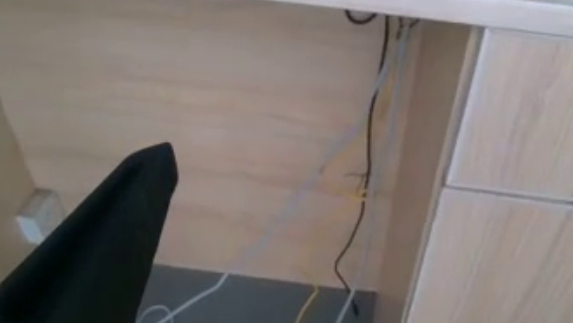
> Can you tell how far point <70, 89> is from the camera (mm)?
Estimated at 1064 mm.
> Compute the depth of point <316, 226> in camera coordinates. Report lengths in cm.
115.6 cm or so.
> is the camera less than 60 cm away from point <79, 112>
No.
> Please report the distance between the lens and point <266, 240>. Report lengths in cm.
Close to 121.7 cm.
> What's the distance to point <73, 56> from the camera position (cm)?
101.6 cm from the camera.
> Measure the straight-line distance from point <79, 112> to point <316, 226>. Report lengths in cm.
That's roughly 48.9 cm.
